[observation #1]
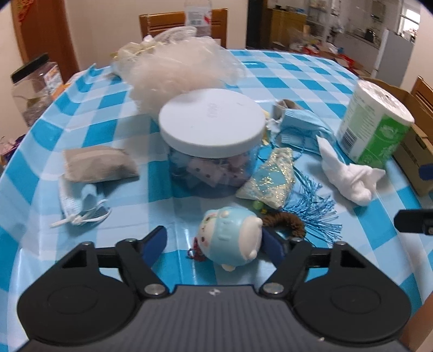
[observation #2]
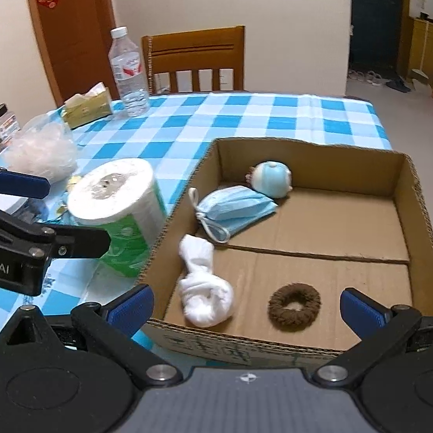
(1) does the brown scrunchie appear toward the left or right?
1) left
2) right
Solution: 2
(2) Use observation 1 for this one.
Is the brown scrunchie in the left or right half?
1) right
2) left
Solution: 1
